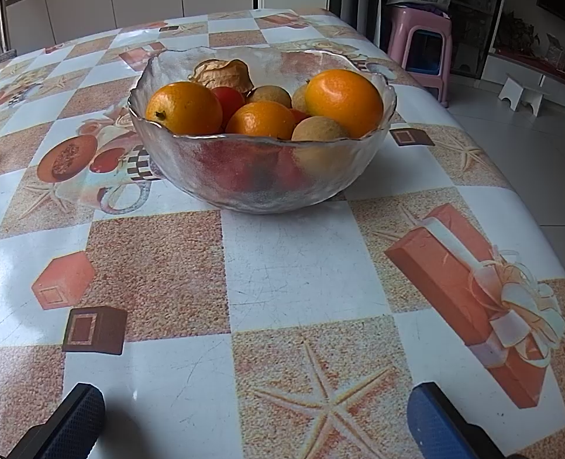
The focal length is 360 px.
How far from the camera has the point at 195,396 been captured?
105 millimetres

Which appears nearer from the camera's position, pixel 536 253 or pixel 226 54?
pixel 536 253

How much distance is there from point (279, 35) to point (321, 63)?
220 mm

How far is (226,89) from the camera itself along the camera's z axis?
175mm

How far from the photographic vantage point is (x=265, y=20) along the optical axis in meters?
0.43

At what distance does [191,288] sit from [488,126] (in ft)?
6.04

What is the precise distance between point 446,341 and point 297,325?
0.06 m

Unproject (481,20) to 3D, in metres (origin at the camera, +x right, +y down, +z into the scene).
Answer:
(1.150, -1.255, 1.591)

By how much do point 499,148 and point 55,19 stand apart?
6.508ft

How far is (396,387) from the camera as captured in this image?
0.362ft

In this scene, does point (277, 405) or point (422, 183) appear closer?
point (277, 405)

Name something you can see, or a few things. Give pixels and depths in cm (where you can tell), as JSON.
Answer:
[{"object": "pink stool", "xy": [421, 44], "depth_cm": 138.3}, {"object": "glass bowl", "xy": [264, 179]}]

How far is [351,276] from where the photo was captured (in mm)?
143

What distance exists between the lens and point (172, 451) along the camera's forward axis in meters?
0.09

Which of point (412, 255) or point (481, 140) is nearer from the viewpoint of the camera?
point (412, 255)

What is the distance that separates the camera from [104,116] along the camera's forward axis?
23.7cm

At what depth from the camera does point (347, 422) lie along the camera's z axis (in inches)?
4.00

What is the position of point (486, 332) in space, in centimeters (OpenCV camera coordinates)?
(8.3, 3.8, 12.4)
